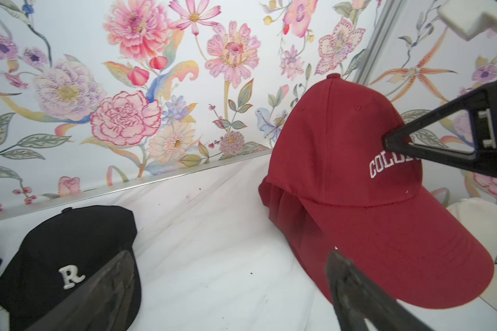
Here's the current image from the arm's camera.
Q: Would moving the gripper leftward in the image take it from the black cap located at <74, 242> toward the red cap located at <375, 216>?
A: no
Q: To guide a person at the camera from the black cap located at <74, 242> to the red cap located at <375, 216>, do I say go right or left?
A: right
